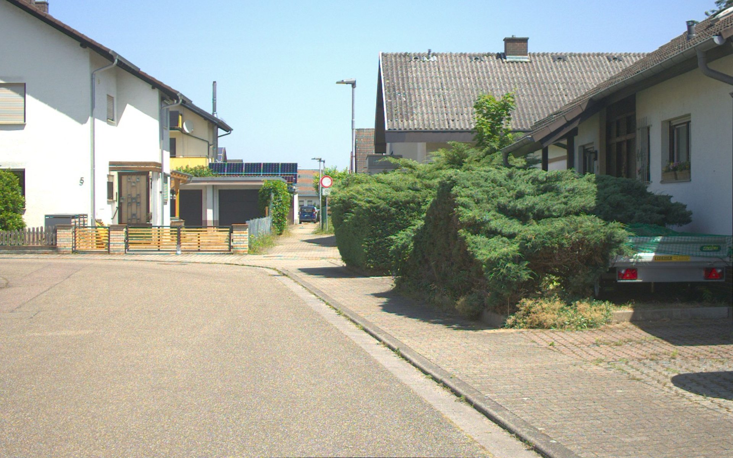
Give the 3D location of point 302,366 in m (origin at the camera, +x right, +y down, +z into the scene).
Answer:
(-0.59, 1.35, 12.47)

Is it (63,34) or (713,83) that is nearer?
(713,83)

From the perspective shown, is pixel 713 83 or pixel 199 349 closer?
pixel 199 349

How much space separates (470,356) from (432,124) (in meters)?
31.2

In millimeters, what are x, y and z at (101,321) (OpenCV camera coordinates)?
(-3452, 1263, 17208)

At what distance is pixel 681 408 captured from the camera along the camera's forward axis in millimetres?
9737

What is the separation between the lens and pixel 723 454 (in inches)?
313

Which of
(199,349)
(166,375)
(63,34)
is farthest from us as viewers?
(63,34)

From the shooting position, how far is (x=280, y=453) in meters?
8.14

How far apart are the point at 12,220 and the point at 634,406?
32.9 metres

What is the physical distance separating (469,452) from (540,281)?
29.5 ft

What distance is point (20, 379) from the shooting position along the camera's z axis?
455 inches

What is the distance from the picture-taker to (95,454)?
315 inches

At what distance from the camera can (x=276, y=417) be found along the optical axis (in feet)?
31.4

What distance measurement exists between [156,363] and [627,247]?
239 inches

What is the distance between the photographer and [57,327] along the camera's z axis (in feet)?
53.7

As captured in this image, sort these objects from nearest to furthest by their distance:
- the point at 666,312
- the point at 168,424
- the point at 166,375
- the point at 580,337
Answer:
the point at 168,424 < the point at 166,375 < the point at 580,337 < the point at 666,312

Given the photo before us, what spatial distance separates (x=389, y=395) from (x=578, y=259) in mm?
5574

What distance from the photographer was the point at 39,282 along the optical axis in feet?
85.1

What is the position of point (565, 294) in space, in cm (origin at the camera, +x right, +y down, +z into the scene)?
(243, 84, 1581)

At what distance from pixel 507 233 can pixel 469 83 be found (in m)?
30.9

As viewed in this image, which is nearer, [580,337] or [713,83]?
[580,337]

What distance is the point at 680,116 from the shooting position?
2107 centimetres
